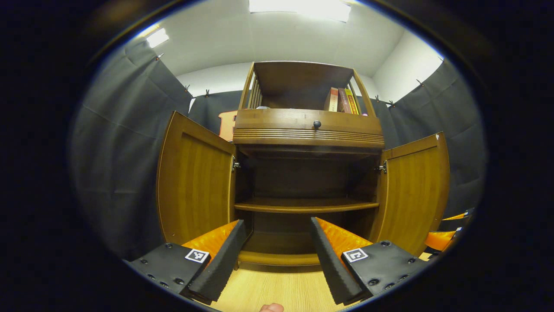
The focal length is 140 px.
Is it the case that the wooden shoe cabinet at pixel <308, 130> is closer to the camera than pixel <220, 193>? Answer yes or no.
No
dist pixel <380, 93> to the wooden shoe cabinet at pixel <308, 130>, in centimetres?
198.6 cm
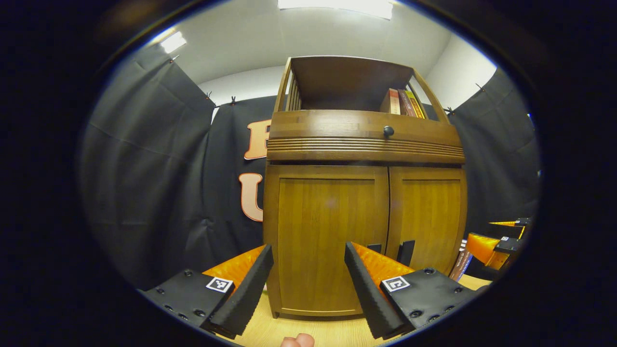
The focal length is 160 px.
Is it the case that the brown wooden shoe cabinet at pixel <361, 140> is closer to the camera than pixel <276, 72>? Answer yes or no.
Yes
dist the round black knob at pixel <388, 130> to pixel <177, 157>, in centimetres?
94.9 cm
